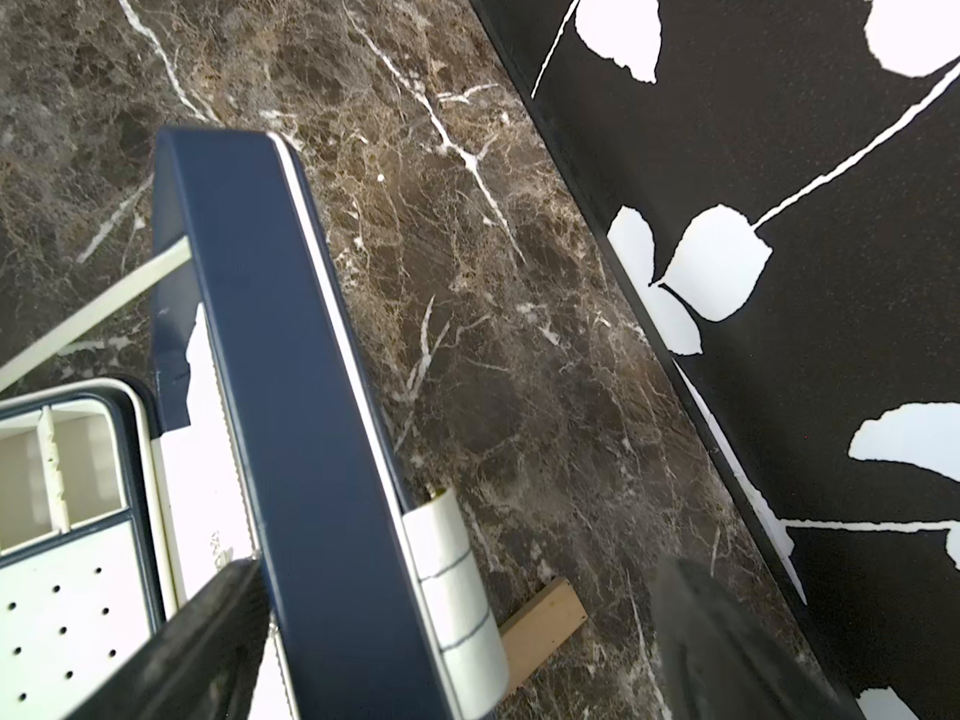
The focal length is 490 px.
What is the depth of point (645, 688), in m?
0.307
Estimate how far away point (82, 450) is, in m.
0.213
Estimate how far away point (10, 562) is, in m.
0.192
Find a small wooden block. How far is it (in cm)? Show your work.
Pixel: (551, 617)
Opposite edges: (514, 615), (552, 653)
Span in pixels = √((552 − 514)² + (653 − 615)²) = 54 px
Actual span ≈ 3.0 cm
Depth = focal length × actual span / span in pixels = 490 × 3.0 / 54 = 27.2 cm
